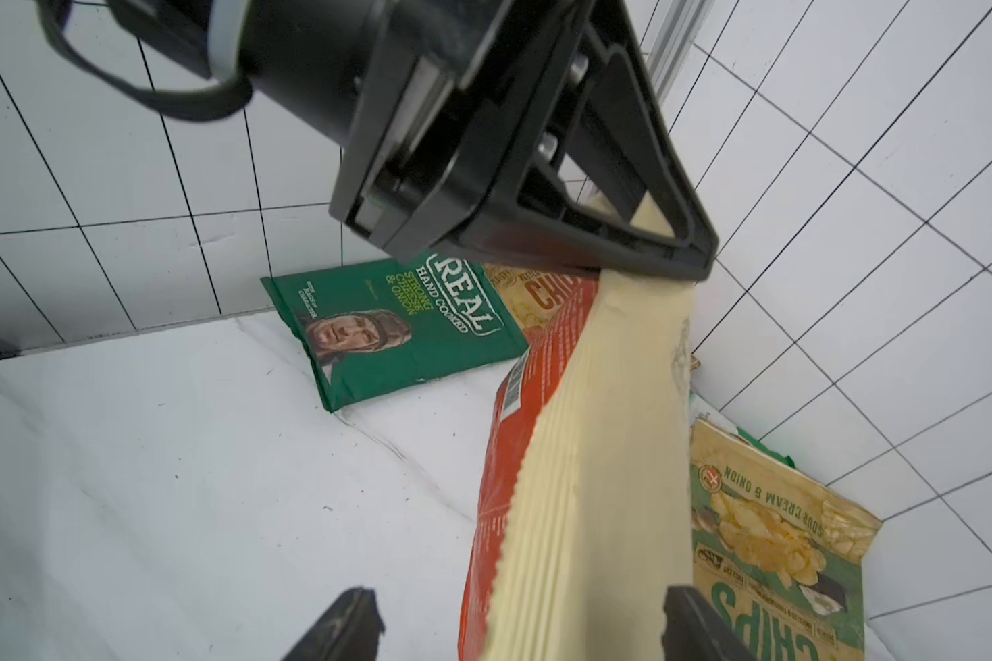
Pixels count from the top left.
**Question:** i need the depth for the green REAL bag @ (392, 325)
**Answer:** 0.523 metres, roughly.

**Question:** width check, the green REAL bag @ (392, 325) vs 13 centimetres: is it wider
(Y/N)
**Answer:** Y

